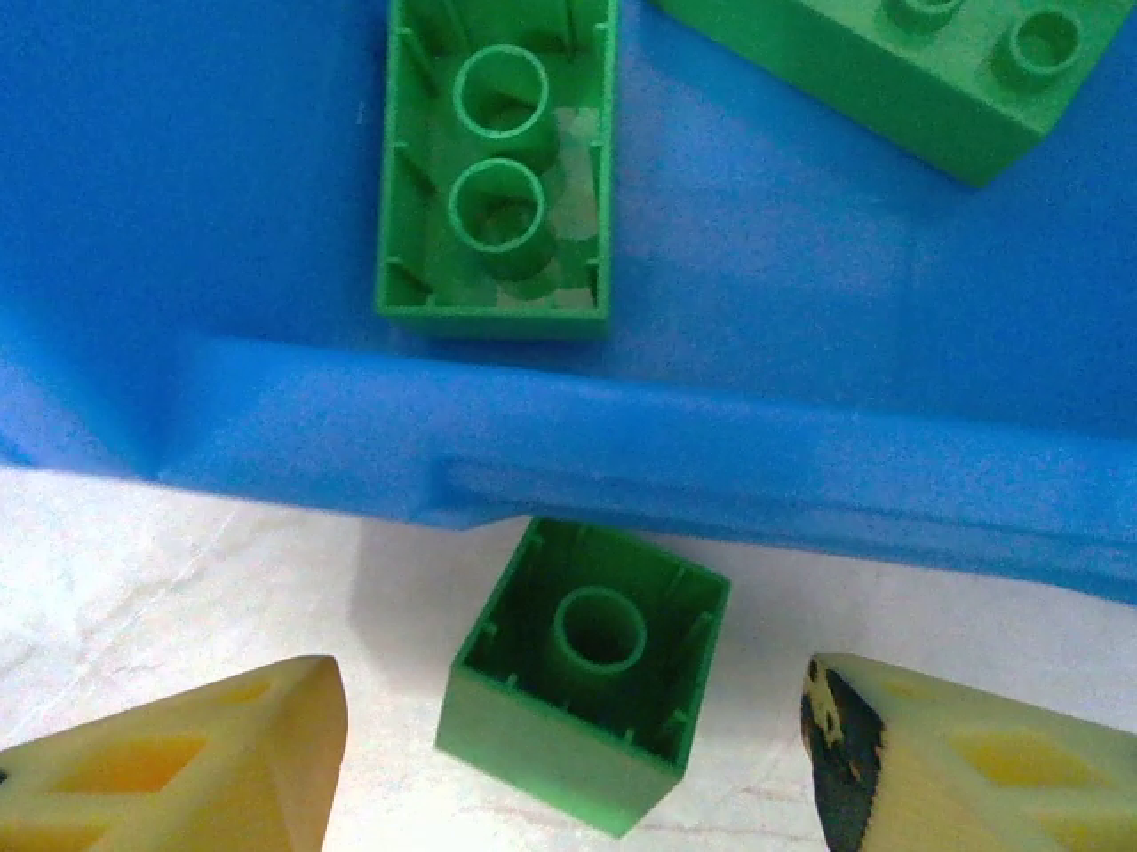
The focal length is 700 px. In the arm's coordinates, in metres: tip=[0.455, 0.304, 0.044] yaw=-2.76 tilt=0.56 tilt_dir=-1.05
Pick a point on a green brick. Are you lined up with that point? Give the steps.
Green brick: at (965, 80)
Going straight down, the gripper lands at: (571, 691)
Offset right in the image ≈ 0.054 m
Offset up in the image ≈ 0.082 m
Image right, in the arm's axes = (cos(yaw), sin(yaw)) = (cos(-2.76), sin(-2.76)) = (-0.928, -0.372)
Image up, in the arm's axes = (-sin(yaw), cos(yaw)) = (0.372, -0.928)
Move = offset right × image right + offset up × image up = 0.054 × (-0.928, -0.372) + 0.082 × (0.372, -0.928) = (-0.020, -0.096) m
Goal = tip + move = (0.455, 0.304) + (-0.020, -0.096) = (0.435, 0.208) m
Distance to move = √((-0.020)² + (-0.096)²) = 0.098 m
Lined up (within 0.02 m)? 0.098 ≥ 0.02, so no
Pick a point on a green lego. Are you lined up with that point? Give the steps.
Green lego: at (581, 664)
Going straight down, the gripper lands at: (571, 691)
Offset right in the image ≈ 0.001 m
Offset up in the image ≈ 0.005 m
Image right, in the arm's axes = (cos(yaw), sin(yaw)) = (cos(-2.76), sin(-2.76)) = (-0.928, -0.372)
Image up, in the arm's axes = (-sin(yaw), cos(yaw)) = (0.372, -0.928)
Move = offset right × image right + offset up × image up = 0.001 × (-0.928, -0.372) + 0.005 × (0.372, -0.928) = (0.001, -0.005) m
Goal = tip + move = (0.455, 0.304) + (0.001, -0.005) = (0.456, 0.299) m
Distance to move = √(0.001² + (-0.005)²) = 0.005 m
Lined up (within 0.02 m)? 0.005 < 0.02, so yes
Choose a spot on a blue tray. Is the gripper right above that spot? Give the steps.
Blue tray: at (866, 355)
Going straight down, the gripper lands at: (571, 691)
Offset right in the image ≈ 0.046 m
Offset up in the image ≈ 0.048 m
Image right, in the arm's axes = (cos(yaw), sin(yaw)) = (cos(-2.76), sin(-2.76)) = (-0.928, -0.372)
Image up, in the arm's axes = (-sin(yaw), cos(yaw)) = (0.372, -0.928)
Move = offset right × image right + offset up × image up = 0.046 × (-0.928, -0.372) + 0.048 × (0.372, -0.928) = (-0.025, -0.062) m
Goal = tip + move = (0.455, 0.304) + (-0.025, -0.062) = (0.430, 0.242) m
Distance to move = √((-0.025)² + (-0.062)²) = 0.067 m
Lined up (within 0.02 m)? 0.067 ≥ 0.02, so no
